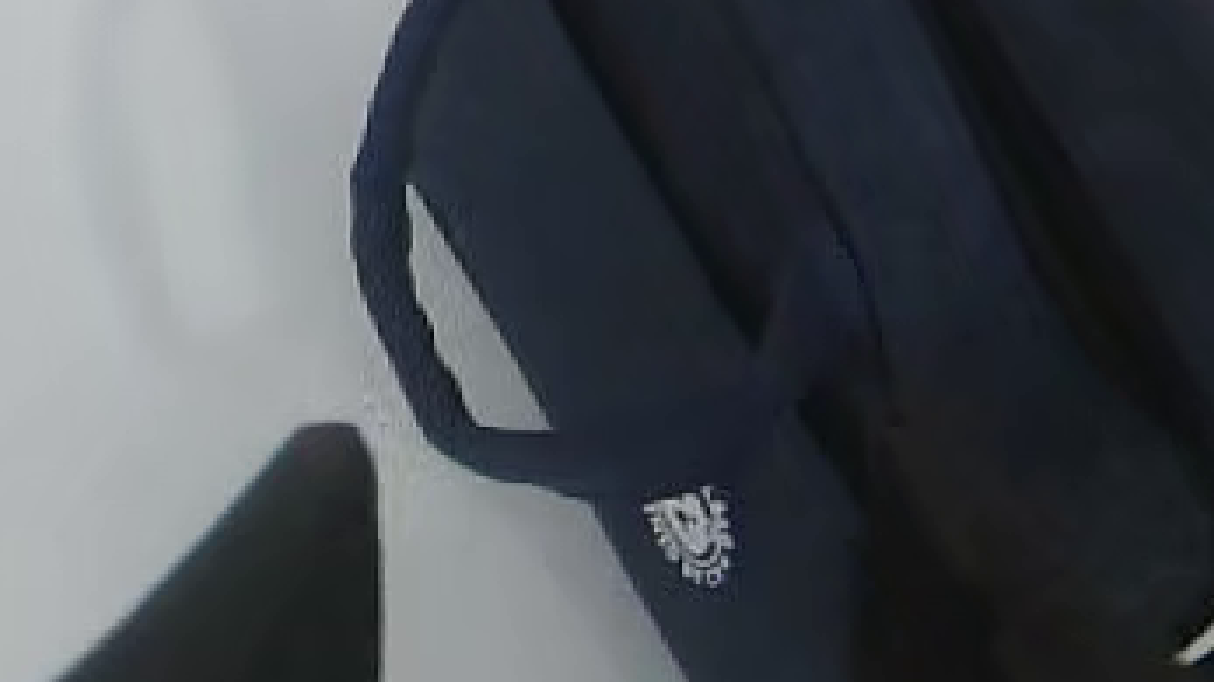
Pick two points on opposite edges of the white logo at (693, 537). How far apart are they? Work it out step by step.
Actual size ≈ 2.0 cm
Endpoints: (682, 495), (707, 586)
Size in the image = √((707 − 682)² + (586 − 495)²) = 94 px
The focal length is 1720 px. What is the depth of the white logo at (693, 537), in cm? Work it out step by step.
Distance from the camera = focal length × actual size ÷ size in the image = 1720 × 2.0 ÷ 94 = 36.6 cm
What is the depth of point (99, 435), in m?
0.450
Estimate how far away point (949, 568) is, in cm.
9.6
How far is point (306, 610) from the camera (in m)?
0.093
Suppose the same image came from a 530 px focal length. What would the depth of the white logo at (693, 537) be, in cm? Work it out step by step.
Distance from the camera = focal length × actual size ÷ size in the image = 530 × 2.0 ÷ 94 = 11.3 cm
